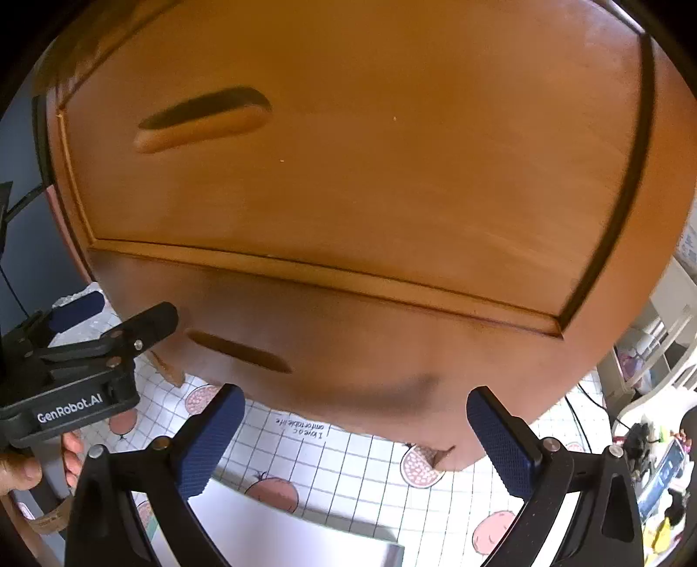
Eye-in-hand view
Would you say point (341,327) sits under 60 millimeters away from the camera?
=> no
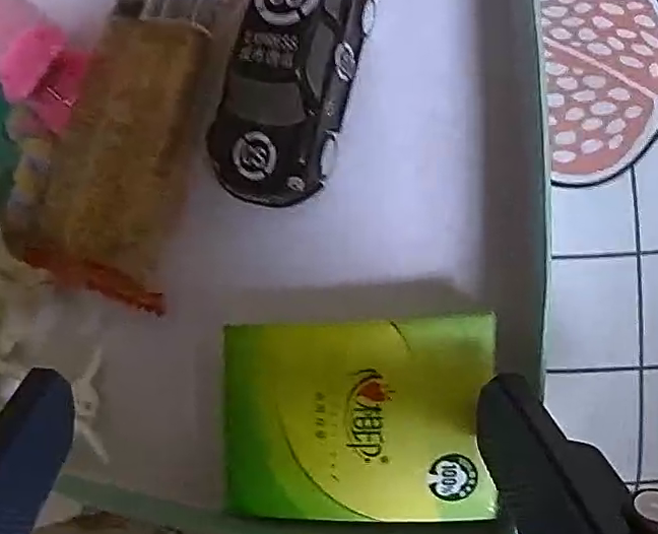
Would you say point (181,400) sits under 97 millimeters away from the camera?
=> no
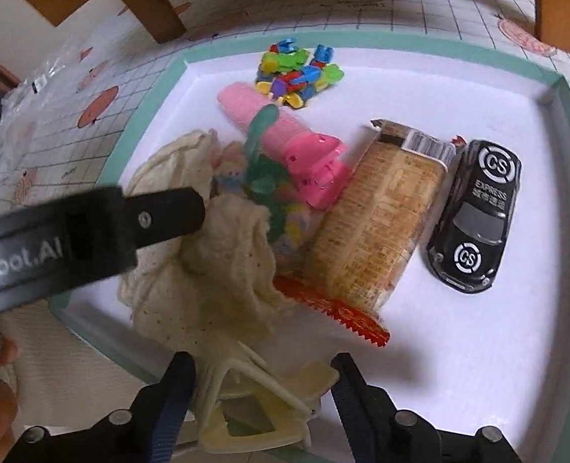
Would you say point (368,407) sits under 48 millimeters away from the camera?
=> no
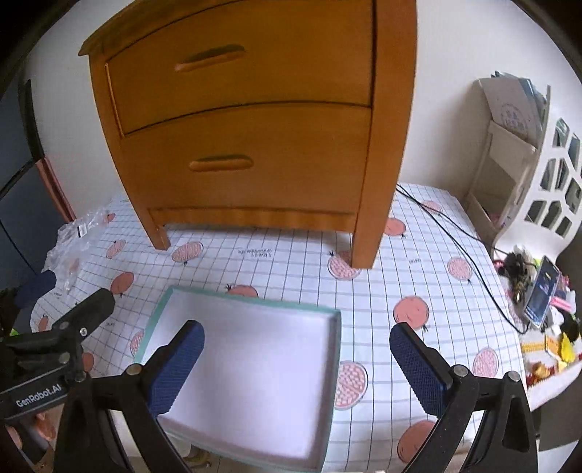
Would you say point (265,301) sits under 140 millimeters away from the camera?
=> no
